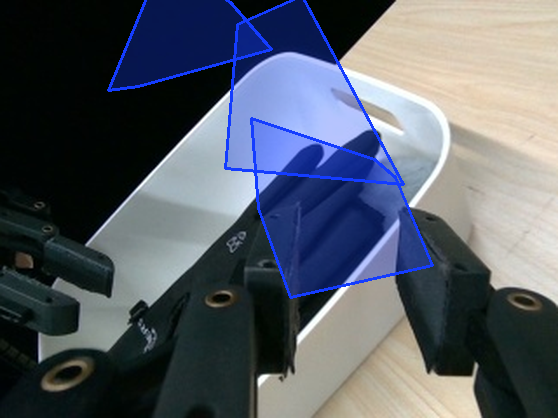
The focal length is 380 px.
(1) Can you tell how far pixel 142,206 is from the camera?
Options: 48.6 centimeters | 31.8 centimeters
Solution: 31.8 centimeters
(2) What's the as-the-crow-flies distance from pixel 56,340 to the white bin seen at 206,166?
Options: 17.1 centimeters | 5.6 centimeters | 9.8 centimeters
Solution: 17.1 centimeters
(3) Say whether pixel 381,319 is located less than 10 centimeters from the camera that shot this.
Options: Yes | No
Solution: No
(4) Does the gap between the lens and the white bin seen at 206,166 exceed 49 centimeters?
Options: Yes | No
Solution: No
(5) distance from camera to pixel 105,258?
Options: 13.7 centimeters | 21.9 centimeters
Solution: 21.9 centimeters
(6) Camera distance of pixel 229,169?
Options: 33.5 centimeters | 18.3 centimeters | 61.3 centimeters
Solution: 33.5 centimeters
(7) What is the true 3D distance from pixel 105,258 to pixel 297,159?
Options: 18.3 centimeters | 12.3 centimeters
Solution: 12.3 centimeters
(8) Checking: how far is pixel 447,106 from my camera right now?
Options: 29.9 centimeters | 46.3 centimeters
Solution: 29.9 centimeters
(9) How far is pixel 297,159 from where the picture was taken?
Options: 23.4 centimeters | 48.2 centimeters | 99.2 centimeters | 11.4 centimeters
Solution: 23.4 centimeters
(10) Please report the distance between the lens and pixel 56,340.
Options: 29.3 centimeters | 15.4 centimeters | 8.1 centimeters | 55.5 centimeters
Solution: 29.3 centimeters
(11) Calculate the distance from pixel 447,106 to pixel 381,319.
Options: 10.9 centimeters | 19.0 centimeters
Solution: 19.0 centimeters
